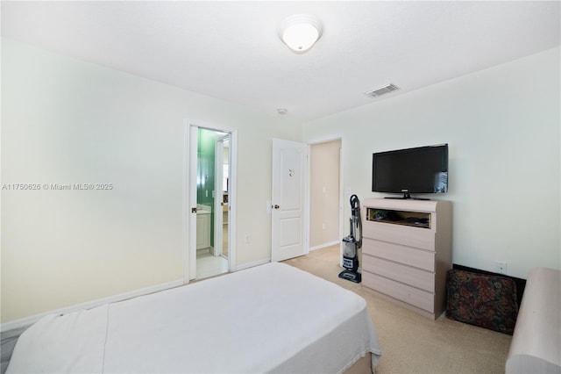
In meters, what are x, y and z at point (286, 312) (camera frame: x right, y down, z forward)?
(0.03, 0.70, 1.21)

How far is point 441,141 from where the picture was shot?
2.54 m

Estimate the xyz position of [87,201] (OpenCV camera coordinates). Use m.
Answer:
(-1.99, 0.15, 2.25)

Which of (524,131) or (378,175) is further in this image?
(378,175)

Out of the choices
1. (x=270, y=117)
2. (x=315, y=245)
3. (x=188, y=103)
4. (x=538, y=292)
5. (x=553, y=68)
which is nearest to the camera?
(x=538, y=292)

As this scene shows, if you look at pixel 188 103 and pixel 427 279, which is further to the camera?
pixel 188 103

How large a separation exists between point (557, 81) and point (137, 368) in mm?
3540

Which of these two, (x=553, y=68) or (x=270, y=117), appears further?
(x=270, y=117)

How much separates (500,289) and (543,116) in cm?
160

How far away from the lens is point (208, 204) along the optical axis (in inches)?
172

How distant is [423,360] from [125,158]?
335 cm

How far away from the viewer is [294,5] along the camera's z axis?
1486 mm

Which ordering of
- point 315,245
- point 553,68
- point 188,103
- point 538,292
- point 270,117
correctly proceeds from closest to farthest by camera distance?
point 538,292, point 553,68, point 188,103, point 270,117, point 315,245

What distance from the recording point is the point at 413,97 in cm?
279

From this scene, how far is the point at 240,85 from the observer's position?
8.86 feet

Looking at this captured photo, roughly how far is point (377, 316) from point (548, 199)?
1854mm

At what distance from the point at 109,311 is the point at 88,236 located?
1.49m

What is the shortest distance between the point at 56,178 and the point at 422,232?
11.9 feet

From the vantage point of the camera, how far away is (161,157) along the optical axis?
269cm

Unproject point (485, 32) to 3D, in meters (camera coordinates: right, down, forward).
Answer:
(1.62, -1.21, 1.73)

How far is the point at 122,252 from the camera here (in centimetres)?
245

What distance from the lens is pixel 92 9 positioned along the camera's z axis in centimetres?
155

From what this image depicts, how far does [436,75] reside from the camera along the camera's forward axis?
94.4 inches
